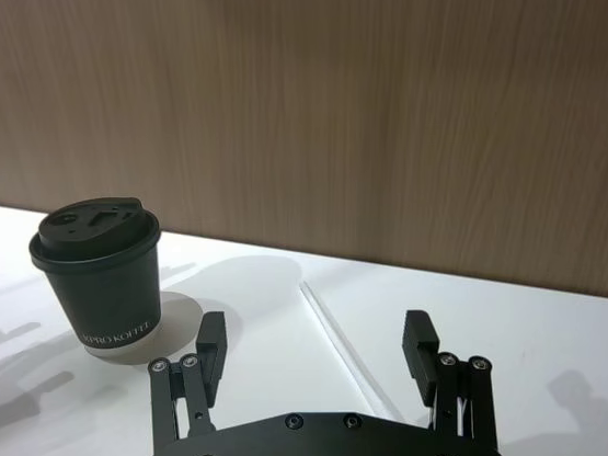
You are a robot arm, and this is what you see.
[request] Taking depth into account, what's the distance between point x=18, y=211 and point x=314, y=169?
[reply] about 16.8 inches
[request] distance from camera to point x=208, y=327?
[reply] about 6.4 inches
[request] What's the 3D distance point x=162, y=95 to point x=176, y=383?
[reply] about 13.9 inches
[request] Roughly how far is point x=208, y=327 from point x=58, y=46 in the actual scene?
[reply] about 16.7 inches
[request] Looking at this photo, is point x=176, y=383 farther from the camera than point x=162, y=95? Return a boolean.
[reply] false
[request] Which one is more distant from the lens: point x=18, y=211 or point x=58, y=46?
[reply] point x=18, y=211
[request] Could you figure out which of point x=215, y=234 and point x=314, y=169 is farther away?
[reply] point x=215, y=234
